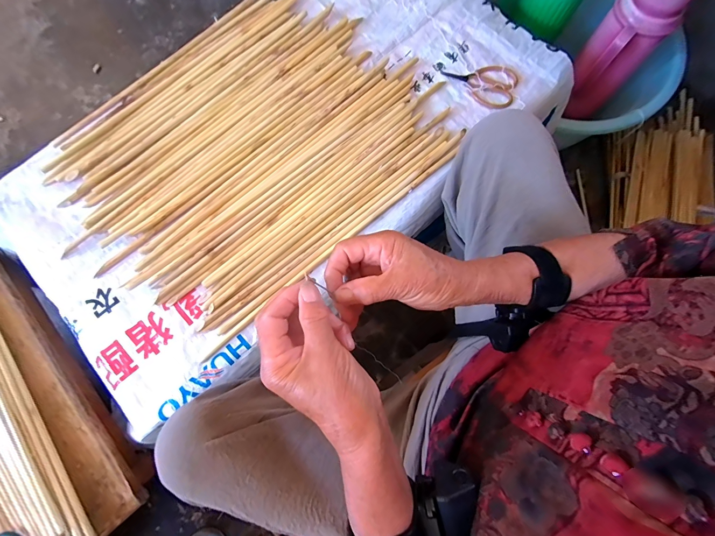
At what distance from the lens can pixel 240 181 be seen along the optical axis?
478 millimetres

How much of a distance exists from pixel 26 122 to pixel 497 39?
1110 millimetres

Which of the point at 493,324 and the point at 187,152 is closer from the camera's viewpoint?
the point at 493,324

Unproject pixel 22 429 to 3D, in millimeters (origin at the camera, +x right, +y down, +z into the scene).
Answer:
(-439, 212, 421)

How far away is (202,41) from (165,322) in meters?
0.446

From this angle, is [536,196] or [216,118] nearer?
[536,196]

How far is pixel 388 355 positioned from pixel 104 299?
1.715ft

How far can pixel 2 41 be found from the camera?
0.846m

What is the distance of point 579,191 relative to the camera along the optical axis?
2.540 ft

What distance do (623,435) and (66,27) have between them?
1386 millimetres

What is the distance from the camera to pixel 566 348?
260 mm

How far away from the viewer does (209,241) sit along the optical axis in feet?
1.473

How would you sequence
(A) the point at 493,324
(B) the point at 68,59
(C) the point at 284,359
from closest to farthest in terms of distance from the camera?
1. (C) the point at 284,359
2. (A) the point at 493,324
3. (B) the point at 68,59

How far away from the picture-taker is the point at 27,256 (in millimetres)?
446

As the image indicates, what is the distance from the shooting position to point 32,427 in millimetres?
428

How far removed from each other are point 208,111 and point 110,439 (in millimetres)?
514

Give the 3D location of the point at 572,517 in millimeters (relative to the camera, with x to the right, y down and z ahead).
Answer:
(124, 144, 185)

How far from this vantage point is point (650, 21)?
1.777 ft

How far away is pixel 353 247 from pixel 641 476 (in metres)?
0.216

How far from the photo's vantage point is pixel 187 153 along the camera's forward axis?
0.481 meters

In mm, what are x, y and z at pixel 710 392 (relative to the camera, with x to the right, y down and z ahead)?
(184, 64, 167)

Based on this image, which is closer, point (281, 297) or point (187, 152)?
point (281, 297)

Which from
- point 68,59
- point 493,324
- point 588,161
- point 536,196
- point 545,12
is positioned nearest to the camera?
point 493,324
